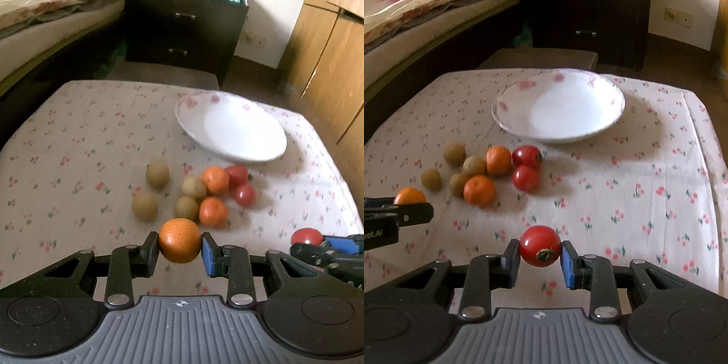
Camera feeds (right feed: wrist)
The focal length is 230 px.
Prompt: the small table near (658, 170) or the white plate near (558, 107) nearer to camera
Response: The small table is closer to the camera.

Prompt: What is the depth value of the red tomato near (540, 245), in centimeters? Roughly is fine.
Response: The depth is 13 cm.

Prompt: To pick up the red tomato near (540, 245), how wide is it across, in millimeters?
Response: Roughly 26 mm.

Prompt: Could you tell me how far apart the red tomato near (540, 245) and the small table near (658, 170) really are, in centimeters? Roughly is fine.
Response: Best guess: 19 cm.

